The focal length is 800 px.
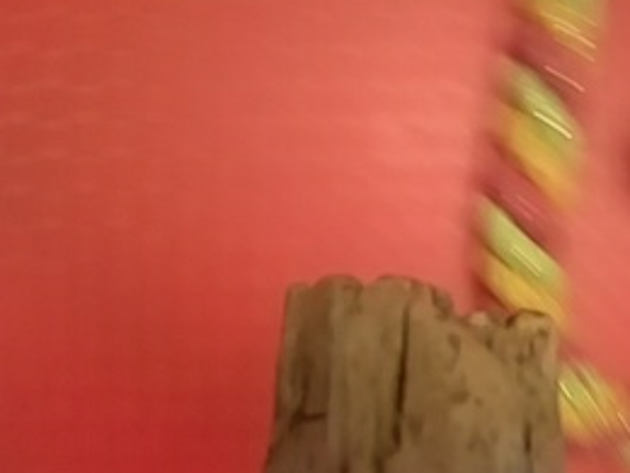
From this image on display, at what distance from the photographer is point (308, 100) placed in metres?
0.193

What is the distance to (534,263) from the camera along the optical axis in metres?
0.184

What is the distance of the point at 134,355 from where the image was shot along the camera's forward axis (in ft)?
0.647

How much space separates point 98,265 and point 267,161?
0.048m

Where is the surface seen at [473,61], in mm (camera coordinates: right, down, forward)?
(37, -41, 190)

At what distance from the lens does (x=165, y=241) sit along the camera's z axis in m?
0.196

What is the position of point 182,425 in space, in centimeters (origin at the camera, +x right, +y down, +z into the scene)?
(-3.3, 4.6, 19.7)

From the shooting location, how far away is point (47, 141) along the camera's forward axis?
0.198 metres

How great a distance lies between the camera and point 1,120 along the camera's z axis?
7.84 inches

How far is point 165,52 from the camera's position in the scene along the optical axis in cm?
19.6

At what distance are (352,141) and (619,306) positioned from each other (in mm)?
75

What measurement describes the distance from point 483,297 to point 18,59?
0.408ft

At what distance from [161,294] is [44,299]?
1.13 inches

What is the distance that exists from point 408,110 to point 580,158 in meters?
0.042

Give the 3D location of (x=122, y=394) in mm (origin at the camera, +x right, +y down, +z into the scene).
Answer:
(-48, 38, 198)

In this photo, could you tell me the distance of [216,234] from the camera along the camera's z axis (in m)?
0.195

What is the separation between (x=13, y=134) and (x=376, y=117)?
0.087 m

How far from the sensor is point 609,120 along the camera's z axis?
187 mm
